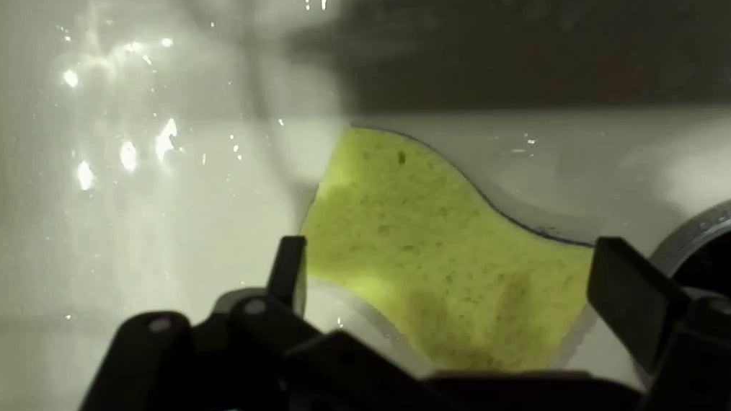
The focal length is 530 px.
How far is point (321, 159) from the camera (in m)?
0.239
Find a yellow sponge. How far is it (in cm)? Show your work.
Location: (476, 285)
Endpoints: (319, 186), (562, 338)
Apparent size = √((562 − 319)² + (338 − 186)²) = 287 px
Physical size ≈ 12.1 cm
Depth = focal length × physical size ÷ apparent size = 530 × 12.1 ÷ 287 = 22.3 cm
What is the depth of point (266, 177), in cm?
24.8
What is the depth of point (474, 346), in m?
0.231
